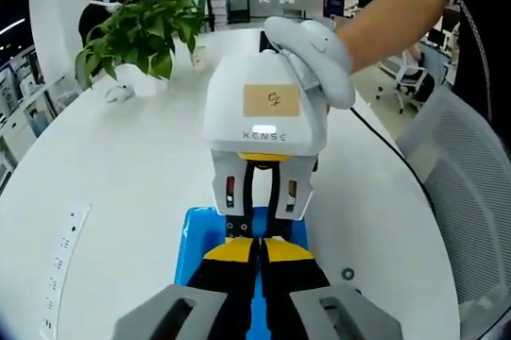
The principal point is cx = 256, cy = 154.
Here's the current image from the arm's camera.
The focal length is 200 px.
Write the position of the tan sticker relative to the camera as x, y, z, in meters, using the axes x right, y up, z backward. (0.003, 0.021, -0.087)
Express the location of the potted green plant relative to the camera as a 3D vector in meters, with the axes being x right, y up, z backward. (-0.278, 0.271, -0.346)
